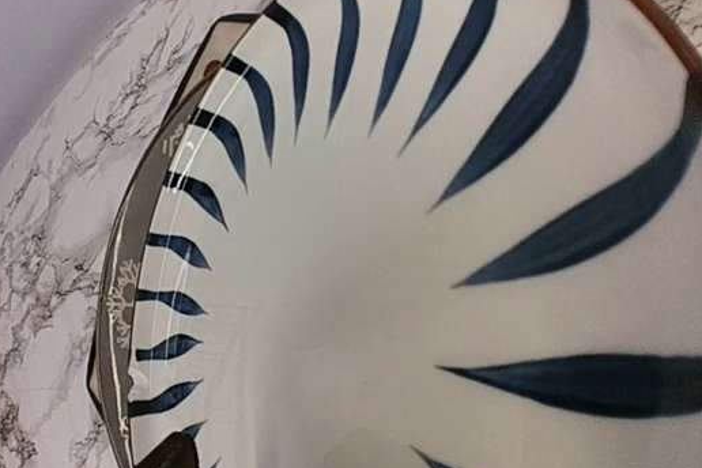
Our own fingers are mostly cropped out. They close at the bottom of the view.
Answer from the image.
* **the round plate located at (460, 304) height off gripper centerline, wrist view:** 0.6 cm up
* **the grey reindeer plate located at (109, 351) lateral offset relative to the gripper:** 10.6 cm left
* **the round plate located at (460, 304) horizontal side vs hand:** right
* **tool tip to the round plate located at (460, 304) along axis:** 4.9 cm
* **camera range to the grey reindeer plate located at (109, 351):** 18.7 cm
